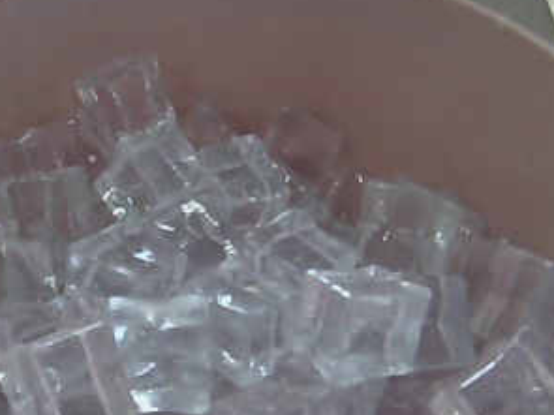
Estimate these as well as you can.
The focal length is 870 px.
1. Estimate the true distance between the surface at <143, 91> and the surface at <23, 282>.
3.2 inches
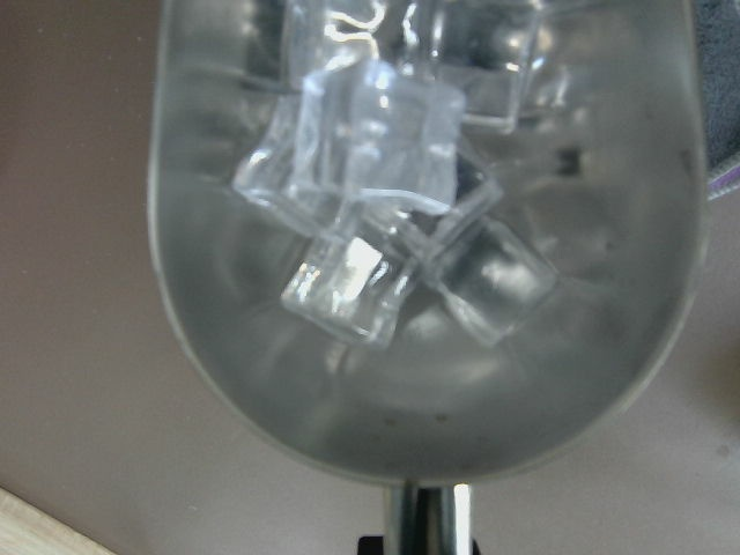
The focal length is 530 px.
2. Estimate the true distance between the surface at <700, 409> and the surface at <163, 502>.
15.0 inches
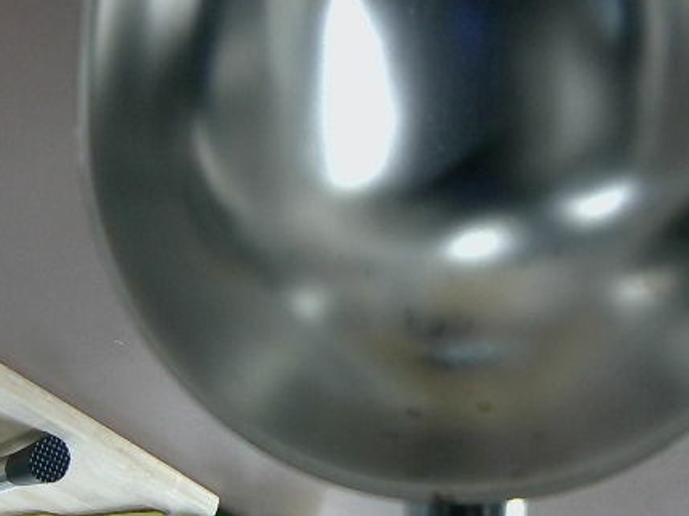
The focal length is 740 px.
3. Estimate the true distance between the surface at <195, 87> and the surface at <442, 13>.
2.5 inches
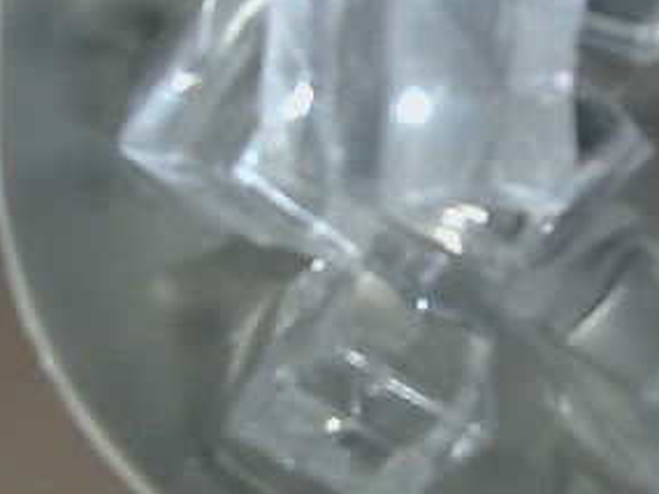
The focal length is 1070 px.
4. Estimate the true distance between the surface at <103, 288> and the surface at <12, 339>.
3.5 inches
